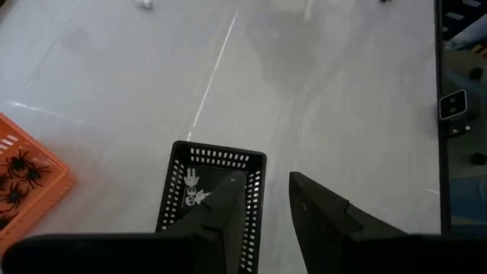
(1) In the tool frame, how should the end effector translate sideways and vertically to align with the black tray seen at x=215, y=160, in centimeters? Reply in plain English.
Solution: In the end effector's frame, pointing the fingers straight at the black tray seen at x=215, y=160 calls for a shift of 5.0 centimetres left and 8.1 centimetres down.
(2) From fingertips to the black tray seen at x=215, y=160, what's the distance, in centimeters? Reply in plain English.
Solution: The separation between the fingertips and the black tray seen at x=215, y=160 measures 21.9 centimetres.
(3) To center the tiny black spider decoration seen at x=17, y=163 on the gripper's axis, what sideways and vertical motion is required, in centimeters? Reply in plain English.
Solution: The sideways and vertical offset from the gripper's axis to the tiny black spider decoration seen at x=17, y=163 is 29.0 centimetres left and 7.4 centimetres down.
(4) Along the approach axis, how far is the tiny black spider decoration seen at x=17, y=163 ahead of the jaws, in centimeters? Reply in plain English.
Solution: Only counting the approach direction, the tiny black spider decoration seen at x=17, y=163 is forward of the fingertip plane by 17.3 centimetres.
